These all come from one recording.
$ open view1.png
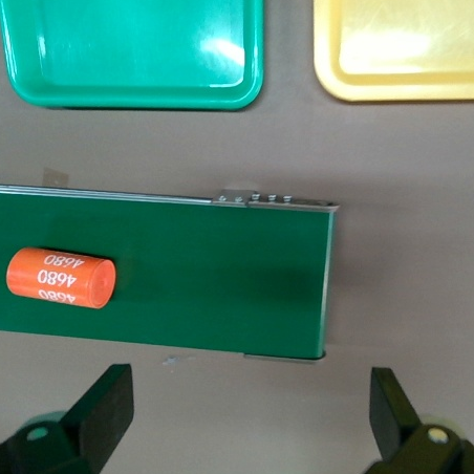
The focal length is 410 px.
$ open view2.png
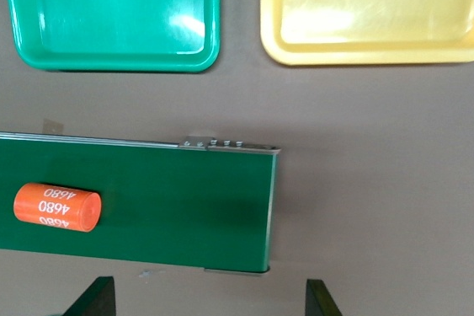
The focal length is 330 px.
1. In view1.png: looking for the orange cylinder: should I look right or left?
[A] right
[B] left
B
